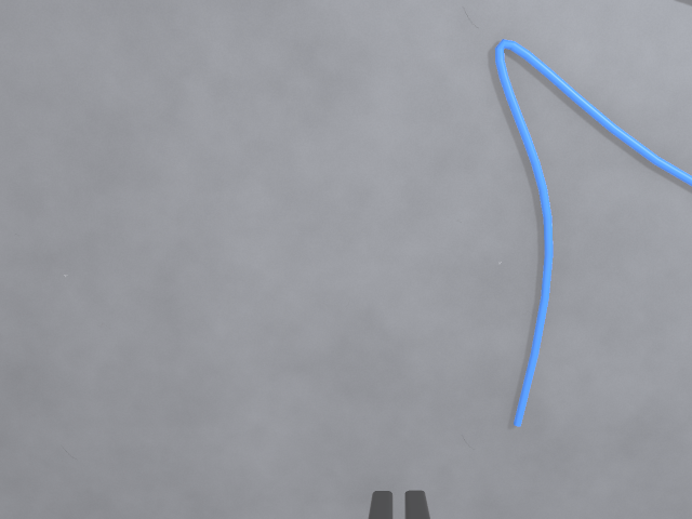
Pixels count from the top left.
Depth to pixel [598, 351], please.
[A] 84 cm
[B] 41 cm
[B] 41 cm
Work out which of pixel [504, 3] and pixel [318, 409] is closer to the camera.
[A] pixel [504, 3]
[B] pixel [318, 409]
[A] pixel [504, 3]
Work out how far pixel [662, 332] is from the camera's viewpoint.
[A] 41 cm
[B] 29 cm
[A] 41 cm
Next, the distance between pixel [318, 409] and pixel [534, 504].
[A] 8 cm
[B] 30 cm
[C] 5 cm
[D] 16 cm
[D] 16 cm
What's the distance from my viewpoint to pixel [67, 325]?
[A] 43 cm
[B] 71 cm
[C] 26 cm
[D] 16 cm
[A] 43 cm
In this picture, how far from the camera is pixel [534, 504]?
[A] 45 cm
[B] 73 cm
[A] 45 cm
